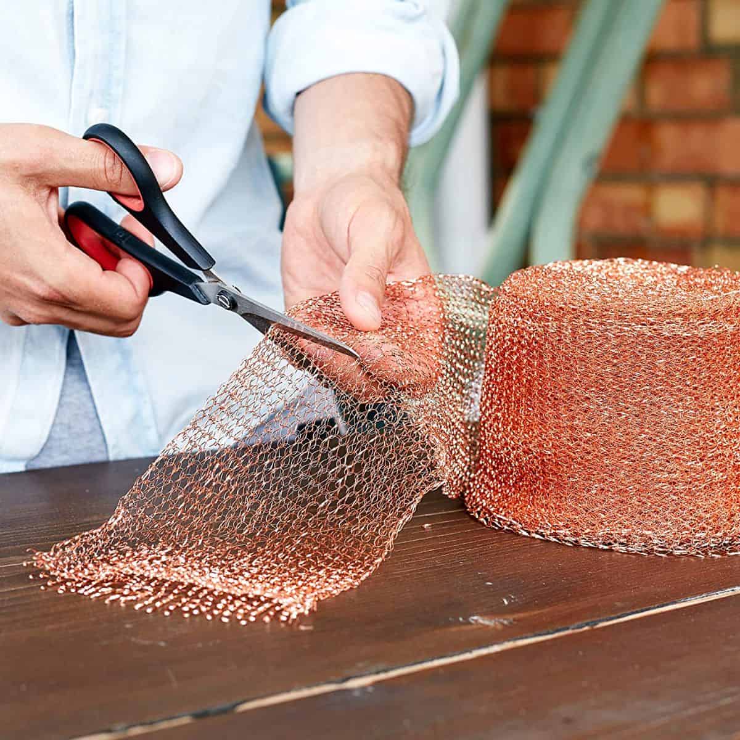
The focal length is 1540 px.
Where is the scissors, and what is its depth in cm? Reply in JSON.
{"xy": [173, 239], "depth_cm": 90.6}
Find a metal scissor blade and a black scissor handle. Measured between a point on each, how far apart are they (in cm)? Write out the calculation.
Metal scissor blade: pixel (269, 316), depth ~ 86.0 cm
Black scissor handle: pixel (150, 199), depth ~ 90.2 cm
Offset in the image plane ~ 10.0 cm
Depth offset = 90.2 - 86.0 = 4.2 cm
Distance = sqrt(offset in the image plane**2 + depth offset**2) = sqrt(10.0**2 + 4.2**2) = 10.8 cm
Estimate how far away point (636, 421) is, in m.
0.80
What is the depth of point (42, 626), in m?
0.73
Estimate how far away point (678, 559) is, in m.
0.81
